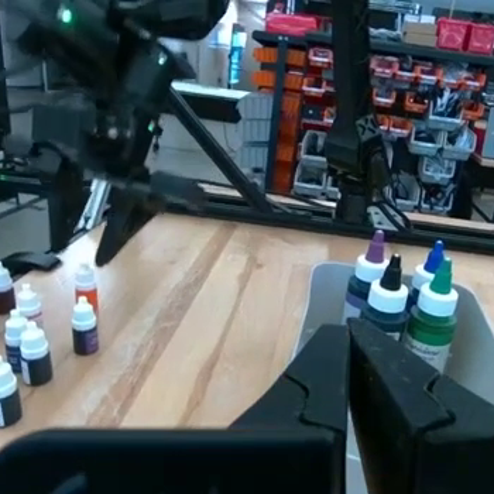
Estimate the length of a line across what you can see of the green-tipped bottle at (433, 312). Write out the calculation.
Actual span ≈ 3.1 cm
Opposite edges: (414, 306), (454, 319)
Span in the image = √((454 − 414)² + (319 − 306)²) = 42 px
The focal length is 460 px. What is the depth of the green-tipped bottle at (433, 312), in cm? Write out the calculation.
Distance = focal length × actual span ÷ span in the image = 460 × 3.1 ÷ 42 = 34.0 cm
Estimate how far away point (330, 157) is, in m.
0.688
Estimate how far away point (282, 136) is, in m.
2.540
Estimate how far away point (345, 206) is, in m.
0.718
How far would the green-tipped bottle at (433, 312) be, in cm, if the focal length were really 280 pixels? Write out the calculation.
Distance = focal length × actual span ÷ span in the image = 280 × 3.1 ÷ 42 = 20.7 cm
